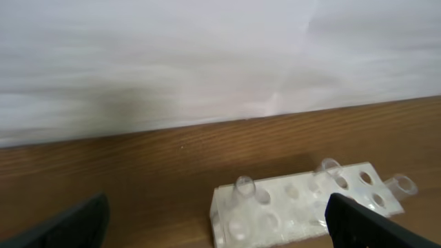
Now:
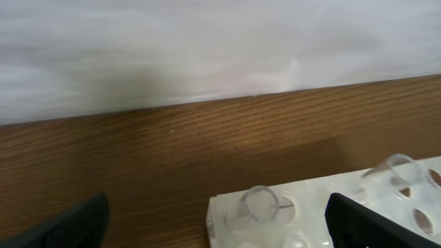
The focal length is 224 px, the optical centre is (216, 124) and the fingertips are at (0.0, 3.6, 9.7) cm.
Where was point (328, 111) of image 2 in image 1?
[304, 131]
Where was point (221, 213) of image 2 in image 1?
[221, 198]
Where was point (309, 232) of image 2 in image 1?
[280, 213]
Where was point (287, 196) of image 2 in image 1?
[265, 188]
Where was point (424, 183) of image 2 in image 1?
[357, 181]
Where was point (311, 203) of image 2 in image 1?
[281, 194]
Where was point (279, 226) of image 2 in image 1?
[259, 207]
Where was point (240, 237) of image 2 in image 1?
[233, 212]
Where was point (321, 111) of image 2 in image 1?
[299, 131]
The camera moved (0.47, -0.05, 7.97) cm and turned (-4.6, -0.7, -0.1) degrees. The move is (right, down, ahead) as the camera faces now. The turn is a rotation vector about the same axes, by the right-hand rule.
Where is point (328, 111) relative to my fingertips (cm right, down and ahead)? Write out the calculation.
Same point in image 1: (304, 131)
Lens distortion: small
With the camera's turn undone = (304, 131) rotated by (4.6, 0.7, 0.1) degrees = (307, 113)
Parallax in x = 307 - 328 = -21 px
Pixels from centre = 307 - 216 = 91 px
Depth = (focal length * move right - pixels from centre * move ahead) / parallax = (224 * 0.47 - 91 * 7.97) / (-21) = (105.28 - 725.27) / (-21) = -619.99 / (-21) = 29.5 cm
Right of the camera = (x - centre x) * depth / focal length = (328 - 216) * 29.5 / 224 = 14.8 cm
Down from the camera = (y - centre y) * depth / focal length = (111 - 124) * 29.5 / 224 = -1.7 cm
Offset = (right, down, depth) - fingertips = (14.8, -1.7, 29.5) - (0.0, 3.6, 9.7) = (14.8, -5.3, 19.8) cm
Between the fingers? no
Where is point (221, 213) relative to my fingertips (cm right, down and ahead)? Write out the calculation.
Same point in image 1: (221, 198)
Lens distortion: small
With the camera's turn undone = (221, 198) rotated by (4.6, 0.7, 0.1) degrees = (223, 179)
Parallax in y = 179 - 213 = -34 px
Pixels from centre = 179 - 124 = 55 px
Depth = (focal length * move down - pixels from centre * move ahead) / parallax = (224 * (-0.05) - 55 * 7.97) / (-34) = (-11.2 - 438.35) / (-34) = -449.55 / (-34) = 13.2 cm
Right of the camera = (x - centre x) * depth / focal length = (221 - 216) * 13.2 / 224 = 0.3 cm
Down from the camera = (y - centre y) * depth / focal length = (213 - 124) * 13.2 / 224 = 5.2 cm
Offset = (right, down, depth) - fingertips = (0.3, 5.2, 13.2) - (0.0, 3.6, 9.7) = (0.3, 1.6, 3.5) cm
Between the fingers? no
